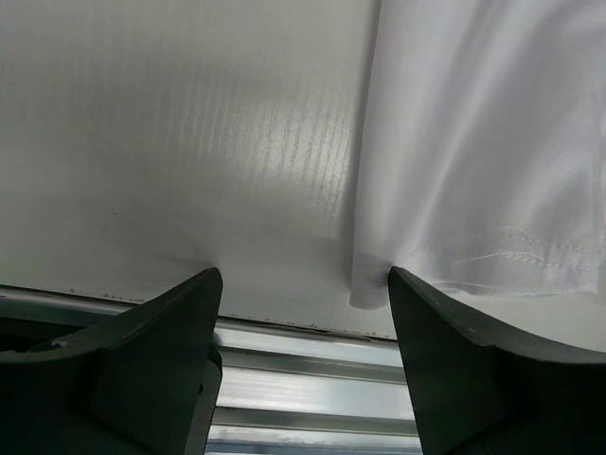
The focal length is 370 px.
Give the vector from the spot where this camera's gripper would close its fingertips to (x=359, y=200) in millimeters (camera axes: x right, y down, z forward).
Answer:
(28, -32, 6)

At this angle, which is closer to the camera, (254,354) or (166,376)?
(166,376)

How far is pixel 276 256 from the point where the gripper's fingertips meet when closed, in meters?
0.01

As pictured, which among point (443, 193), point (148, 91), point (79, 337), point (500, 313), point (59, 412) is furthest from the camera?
point (500, 313)

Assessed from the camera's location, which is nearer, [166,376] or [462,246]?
[166,376]

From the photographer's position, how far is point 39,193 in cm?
14.0

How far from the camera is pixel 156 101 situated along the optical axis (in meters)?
0.14

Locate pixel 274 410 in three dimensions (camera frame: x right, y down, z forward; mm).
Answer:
(-10, 83, 175)

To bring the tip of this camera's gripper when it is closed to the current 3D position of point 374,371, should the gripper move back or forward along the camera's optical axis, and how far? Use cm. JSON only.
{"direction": "forward", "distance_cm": 2.8}

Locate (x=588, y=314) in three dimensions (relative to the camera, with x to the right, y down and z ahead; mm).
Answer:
(156, 42, 192)

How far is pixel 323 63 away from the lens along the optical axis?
14.2cm

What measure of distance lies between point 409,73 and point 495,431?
0.426ft

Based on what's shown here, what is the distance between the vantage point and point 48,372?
0.182 feet

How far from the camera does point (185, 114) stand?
0.14 meters

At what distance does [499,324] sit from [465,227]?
0.282ft

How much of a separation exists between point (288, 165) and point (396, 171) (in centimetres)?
4.5

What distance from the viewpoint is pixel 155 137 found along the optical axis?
0.461 ft

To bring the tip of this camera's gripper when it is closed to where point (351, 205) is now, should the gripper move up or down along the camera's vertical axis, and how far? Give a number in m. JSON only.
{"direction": "up", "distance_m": 0.030}

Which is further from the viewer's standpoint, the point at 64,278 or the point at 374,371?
the point at 374,371

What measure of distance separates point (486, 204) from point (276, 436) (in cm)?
14.6

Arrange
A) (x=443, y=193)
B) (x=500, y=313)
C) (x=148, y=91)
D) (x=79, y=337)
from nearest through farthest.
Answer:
(x=79, y=337) < (x=148, y=91) < (x=443, y=193) < (x=500, y=313)

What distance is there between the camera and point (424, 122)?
153mm

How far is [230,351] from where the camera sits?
6.45 inches

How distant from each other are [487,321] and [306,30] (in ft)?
0.39

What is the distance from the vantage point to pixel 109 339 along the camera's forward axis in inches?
3.12

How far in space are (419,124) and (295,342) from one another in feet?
0.36

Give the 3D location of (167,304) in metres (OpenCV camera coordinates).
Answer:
(-0.036, 0.019, 0.103)
